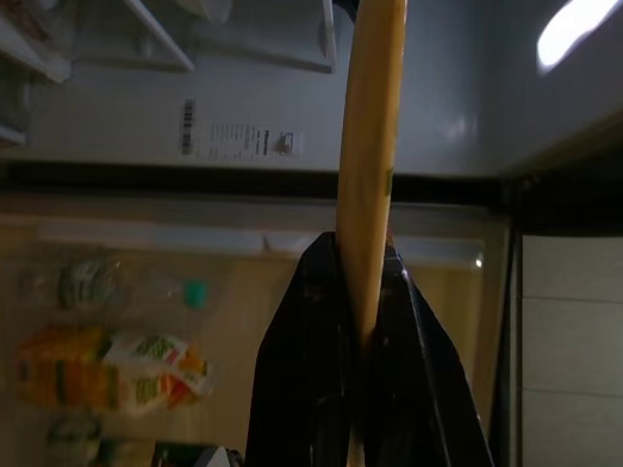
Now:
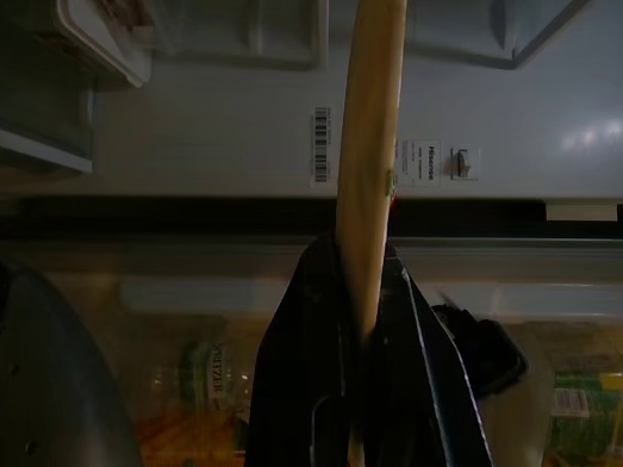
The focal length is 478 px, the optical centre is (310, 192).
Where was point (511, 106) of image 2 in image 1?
[330, 100]
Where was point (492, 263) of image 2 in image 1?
[311, 220]
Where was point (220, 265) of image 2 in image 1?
[108, 213]
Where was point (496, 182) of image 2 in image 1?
[316, 158]
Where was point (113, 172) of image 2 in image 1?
[40, 144]
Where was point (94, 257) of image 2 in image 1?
[21, 205]
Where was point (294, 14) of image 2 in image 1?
[174, 32]
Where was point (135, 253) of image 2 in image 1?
[50, 202]
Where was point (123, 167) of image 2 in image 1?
[46, 140]
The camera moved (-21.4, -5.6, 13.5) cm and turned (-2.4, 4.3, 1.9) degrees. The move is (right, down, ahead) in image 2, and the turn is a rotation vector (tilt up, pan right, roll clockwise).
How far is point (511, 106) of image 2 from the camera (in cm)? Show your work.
Same point in image 1: (330, 100)
Lens distortion: small
Corrected for the turn = (330, 100) rotated by (2.4, -4.3, -1.9) degrees = (291, 79)
Shift in x = 291 - 511 = -220 px
Pixels from centre = 291 - 310 = -19 px
Depth = (focal length * move right - pixels from centre * move ahead) / shift = (478 * (-21.4) - (-19) * 13.5) / (-220) = (-10229.2 - (-256.5)) / (-220) = -9972.7 / (-220) = 45.3 cm
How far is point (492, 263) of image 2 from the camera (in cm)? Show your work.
Same point in image 1: (311, 220)
Lens distortion: small
Corrected for the turn = (311, 220) rotated by (2.4, -4.3, -1.9) degrees = (276, 201)
Shift in x = 276 - 492 = -216 px
Pixels from centre = 276 - 310 = -34 px
Depth = (focal length * move right - pixels from centre * move ahead) / shift = (478 * (-21.4) - (-34) * 13.5) / (-216) = (-10229.2 - (-459)) / (-216) = -9770.2 / (-216) = 45.2 cm
